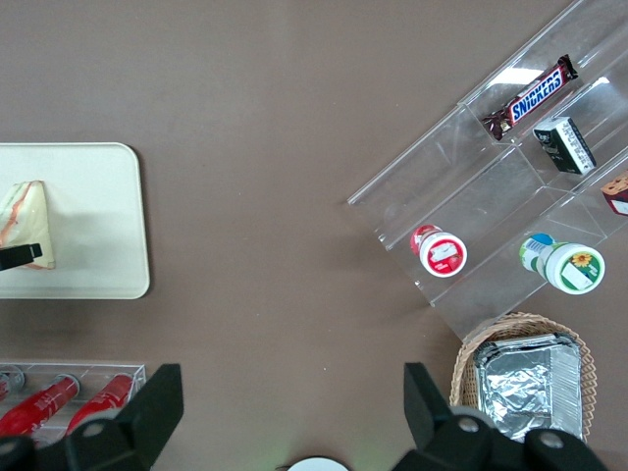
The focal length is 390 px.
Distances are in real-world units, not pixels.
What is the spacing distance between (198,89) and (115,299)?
37.6 cm

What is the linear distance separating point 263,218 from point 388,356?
1.037ft

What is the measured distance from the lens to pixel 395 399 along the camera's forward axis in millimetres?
685

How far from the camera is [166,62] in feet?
1.915

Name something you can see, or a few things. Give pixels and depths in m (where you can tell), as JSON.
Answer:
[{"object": "tray", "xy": [99, 217], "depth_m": 0.632}, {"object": "sandwich", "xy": [25, 221]}]

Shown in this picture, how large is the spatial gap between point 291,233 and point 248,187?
0.325 feet

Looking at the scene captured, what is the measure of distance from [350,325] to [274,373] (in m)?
0.161

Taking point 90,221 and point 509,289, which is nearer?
point 509,289

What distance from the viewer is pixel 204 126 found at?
1.966ft

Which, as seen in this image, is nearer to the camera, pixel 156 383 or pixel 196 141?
pixel 156 383

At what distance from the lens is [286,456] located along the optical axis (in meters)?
0.713

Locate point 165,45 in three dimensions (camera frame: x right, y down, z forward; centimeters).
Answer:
(-22.8, -27.7, 57.9)

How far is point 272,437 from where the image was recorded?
2.320 ft

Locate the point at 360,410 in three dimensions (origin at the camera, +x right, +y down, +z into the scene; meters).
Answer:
(0.071, 0.314, 0.689)

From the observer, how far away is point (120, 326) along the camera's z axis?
26.58 inches

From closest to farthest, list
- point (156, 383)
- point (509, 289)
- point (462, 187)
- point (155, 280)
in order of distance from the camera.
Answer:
1. point (156, 383)
2. point (509, 289)
3. point (462, 187)
4. point (155, 280)

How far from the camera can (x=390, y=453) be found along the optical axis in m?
0.709

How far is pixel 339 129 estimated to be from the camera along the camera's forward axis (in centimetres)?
59.3
